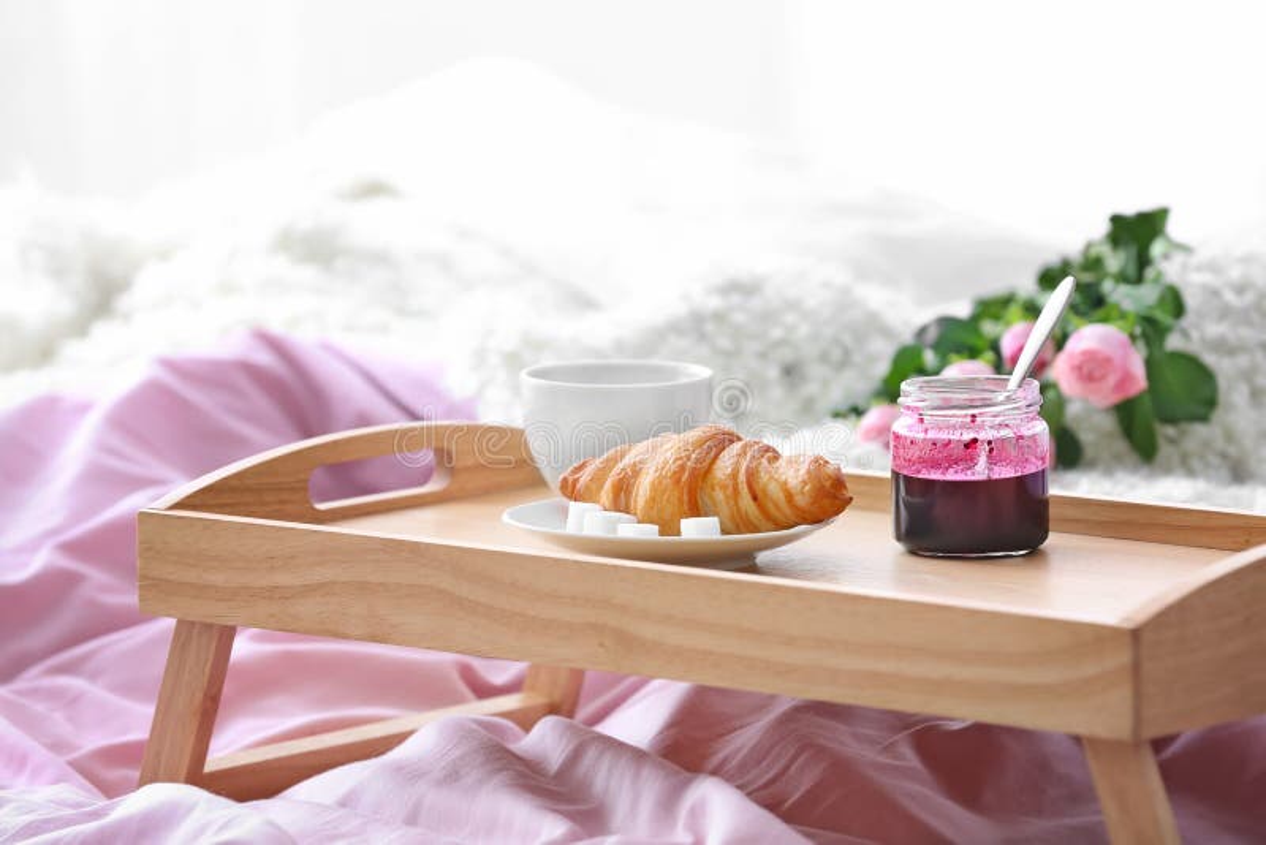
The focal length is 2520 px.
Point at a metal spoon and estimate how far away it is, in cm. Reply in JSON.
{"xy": [1042, 331], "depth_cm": 120.5}
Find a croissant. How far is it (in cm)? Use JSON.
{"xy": [711, 483], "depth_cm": 117.6}
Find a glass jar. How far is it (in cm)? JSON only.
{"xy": [970, 467], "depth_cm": 115.6}
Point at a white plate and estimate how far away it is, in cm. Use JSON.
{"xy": [648, 546], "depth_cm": 114.9}
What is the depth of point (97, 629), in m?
1.553
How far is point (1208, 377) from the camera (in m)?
1.692
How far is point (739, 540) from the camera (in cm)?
114.1
